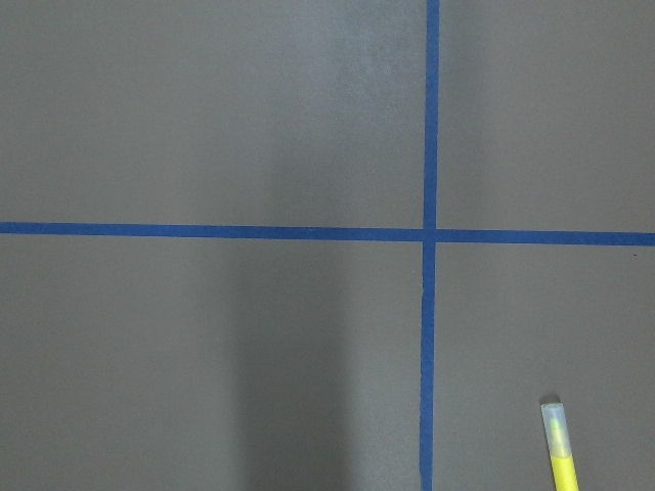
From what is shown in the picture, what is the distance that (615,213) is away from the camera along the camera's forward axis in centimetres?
35.8

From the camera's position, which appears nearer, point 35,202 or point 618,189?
point 618,189

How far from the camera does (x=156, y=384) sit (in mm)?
387

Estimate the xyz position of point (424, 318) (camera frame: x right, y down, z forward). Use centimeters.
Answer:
(7.5, 5.8, 36.8)

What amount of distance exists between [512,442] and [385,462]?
0.320 ft

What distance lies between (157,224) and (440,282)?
23.6 cm

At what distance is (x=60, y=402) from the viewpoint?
1.293 ft

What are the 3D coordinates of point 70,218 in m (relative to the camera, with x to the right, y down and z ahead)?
(-0.219, -0.022, 0.401)

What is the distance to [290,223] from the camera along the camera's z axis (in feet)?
1.25

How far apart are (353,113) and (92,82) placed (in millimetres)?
226

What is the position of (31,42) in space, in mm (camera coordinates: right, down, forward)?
(-260, -177, 412)

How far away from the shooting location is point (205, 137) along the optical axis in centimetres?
39.2

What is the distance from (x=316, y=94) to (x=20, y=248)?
284mm

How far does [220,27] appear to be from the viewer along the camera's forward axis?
39.6cm

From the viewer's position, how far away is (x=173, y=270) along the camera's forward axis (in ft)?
1.28

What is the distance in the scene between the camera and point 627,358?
0.35m

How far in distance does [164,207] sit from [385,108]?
0.652 ft

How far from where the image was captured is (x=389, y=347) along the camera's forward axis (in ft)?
1.21

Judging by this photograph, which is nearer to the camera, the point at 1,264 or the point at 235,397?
the point at 235,397

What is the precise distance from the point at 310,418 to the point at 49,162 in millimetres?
309
